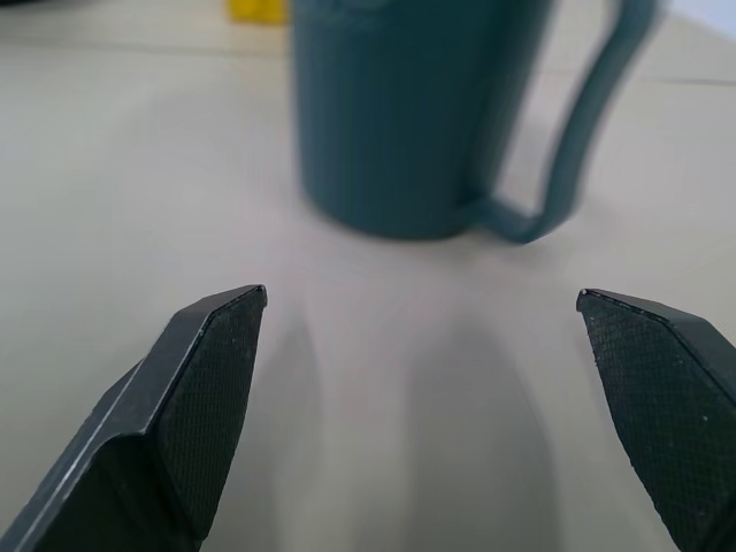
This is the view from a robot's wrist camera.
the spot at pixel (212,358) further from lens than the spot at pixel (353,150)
no
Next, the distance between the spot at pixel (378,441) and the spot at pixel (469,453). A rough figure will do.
Around 2 cm, point to point.
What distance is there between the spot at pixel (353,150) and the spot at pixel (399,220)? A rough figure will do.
Around 3 cm.
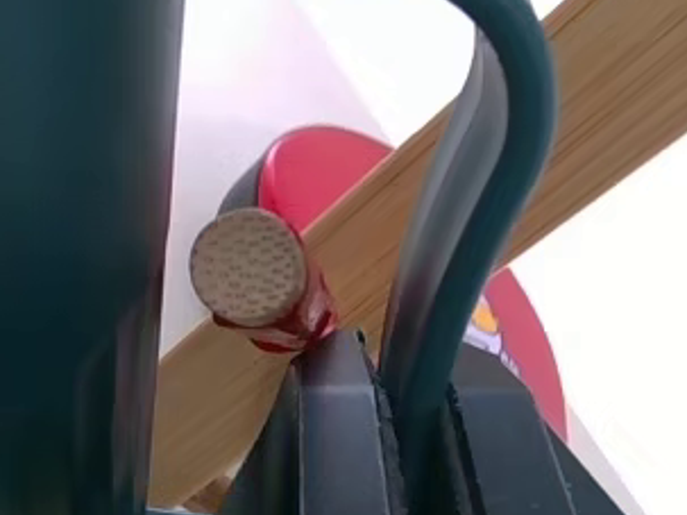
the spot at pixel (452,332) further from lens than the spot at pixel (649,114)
no
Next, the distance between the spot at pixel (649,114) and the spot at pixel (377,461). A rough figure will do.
Around 10 cm, point to point.
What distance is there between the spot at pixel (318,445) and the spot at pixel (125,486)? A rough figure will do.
Around 3 cm.
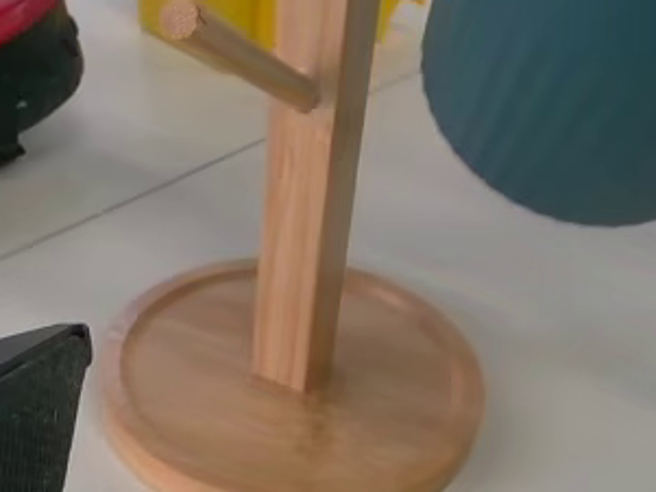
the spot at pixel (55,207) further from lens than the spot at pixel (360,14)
yes
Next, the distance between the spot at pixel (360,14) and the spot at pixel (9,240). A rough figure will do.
Around 20 cm, point to point.
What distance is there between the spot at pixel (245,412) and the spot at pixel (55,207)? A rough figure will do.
Around 16 cm.
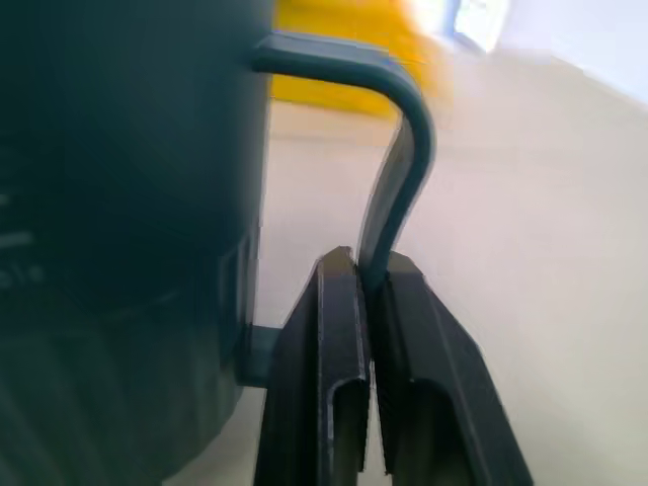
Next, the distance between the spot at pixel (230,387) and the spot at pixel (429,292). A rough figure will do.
Around 5 cm, point to point.
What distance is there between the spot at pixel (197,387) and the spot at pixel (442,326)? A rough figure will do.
Around 5 cm.
